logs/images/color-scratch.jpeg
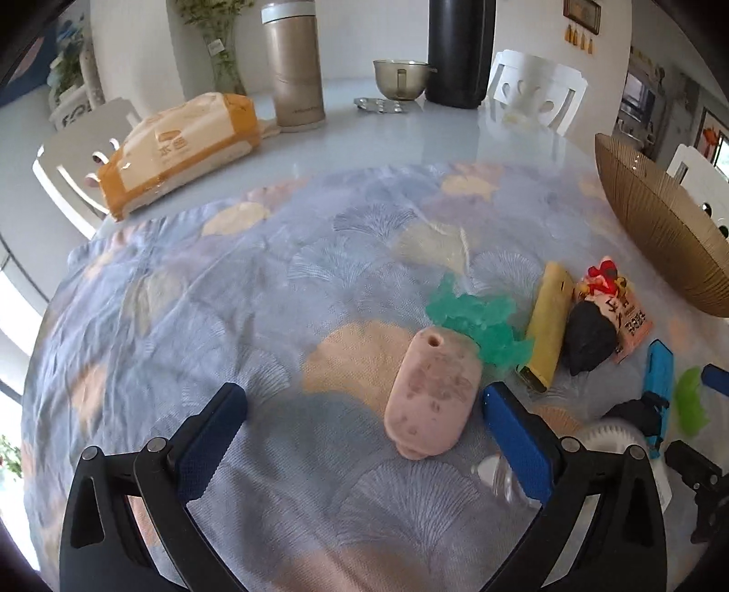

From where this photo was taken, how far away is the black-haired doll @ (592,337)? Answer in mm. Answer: 99
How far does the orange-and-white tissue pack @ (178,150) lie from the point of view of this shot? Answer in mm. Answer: 218
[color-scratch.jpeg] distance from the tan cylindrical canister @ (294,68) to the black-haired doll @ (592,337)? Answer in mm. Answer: 401
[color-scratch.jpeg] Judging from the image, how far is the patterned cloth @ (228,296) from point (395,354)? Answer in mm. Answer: 98
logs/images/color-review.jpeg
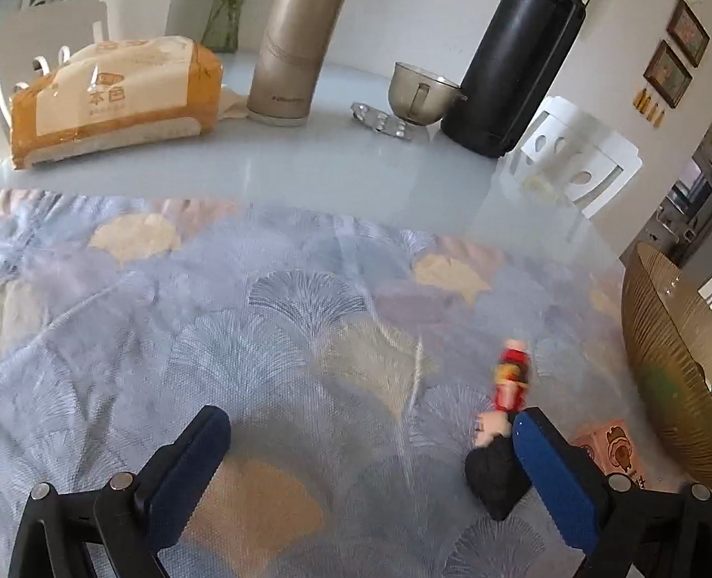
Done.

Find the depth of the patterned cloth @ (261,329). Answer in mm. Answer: 146
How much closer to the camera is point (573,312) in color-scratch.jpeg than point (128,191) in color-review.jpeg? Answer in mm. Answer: 73
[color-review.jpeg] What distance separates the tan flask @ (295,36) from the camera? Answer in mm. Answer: 258
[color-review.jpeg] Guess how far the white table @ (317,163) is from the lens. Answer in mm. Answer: 277
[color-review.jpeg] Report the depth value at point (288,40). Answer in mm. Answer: 260
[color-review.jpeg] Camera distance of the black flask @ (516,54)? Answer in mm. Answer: 351
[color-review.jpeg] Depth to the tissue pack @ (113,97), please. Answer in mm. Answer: 185
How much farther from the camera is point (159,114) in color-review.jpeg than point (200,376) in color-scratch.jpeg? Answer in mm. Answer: 98
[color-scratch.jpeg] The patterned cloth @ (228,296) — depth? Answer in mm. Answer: 148
